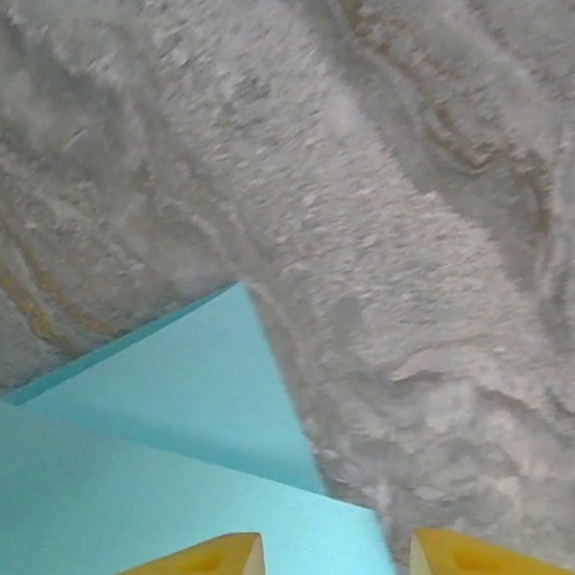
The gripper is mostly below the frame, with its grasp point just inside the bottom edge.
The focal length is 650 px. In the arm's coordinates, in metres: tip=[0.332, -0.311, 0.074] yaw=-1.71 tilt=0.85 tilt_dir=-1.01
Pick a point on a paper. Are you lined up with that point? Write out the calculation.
Paper: pixel (48, 503)
Going straight down, the gripper lands at: (193, 513)
Offset right in the picture ≈ -0.027 m
Offset up in the picture ≈ 0.005 m
Picture right, in the arm's axes = (cos(yaw), sin(yaw)) = (cos(-1.71), sin(-1.71)) = (-0.139, -0.990)
Picture up, in the arm's axes = (-sin(yaw), cos(yaw)) = (0.990, -0.139)
Move = offset right × picture right + offset up × picture up = -0.027 × (-0.139, -0.990) + 0.005 × (0.990, -0.139) = (0.009, 0.026) m
Target = tip + move = (0.332, -0.311) + (0.009, 0.026) = (0.341, -0.285) m
Distance to move = √(0.009² + 0.026²) = 0.028 m
Lined up (within 0.02 m)? 0.028 ≥ 0.02, so no
